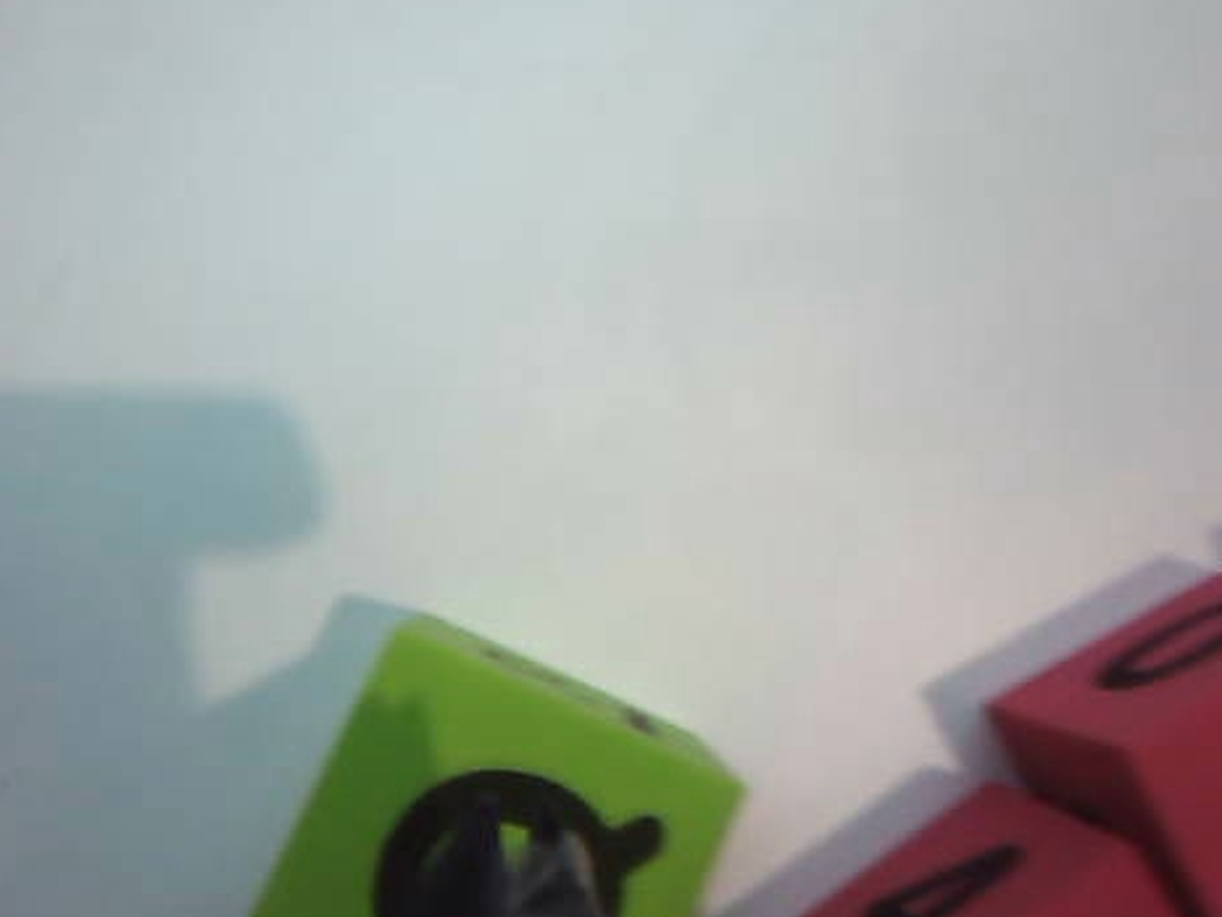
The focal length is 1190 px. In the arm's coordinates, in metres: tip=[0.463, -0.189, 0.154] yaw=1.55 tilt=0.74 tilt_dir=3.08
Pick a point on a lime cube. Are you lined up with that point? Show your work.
Lime cube: at (330, 855)
Going straight down, the gripper lands at: (535, 775)
Offset right in the picture ~ -0.025 m
Offset up in the picture ~ -0.010 m
Picture right, in the arm's axes = (cos(yaw), sin(yaw)) = (cos(1.55), sin(1.55)) = (0.021, 1.000)
Picture up, in the arm's axes = (-sin(yaw), cos(yaw)) = (-1.000, 0.021)
Move = offset right * picture right + offset up * picture up = -0.025 * (0.021, 1.000) + (-0.010) * (-1.000, 0.021) = (0.009, -0.025) m
Target = tip + move = (0.463, -0.189) + (0.009, -0.025) = (0.472, -0.214) m
Distance to move = sqrt(0.009**2 + (-0.025)**2) = 0.027 m
Lined up (within 0.02 m)? 0.027 >= 0.02, so no
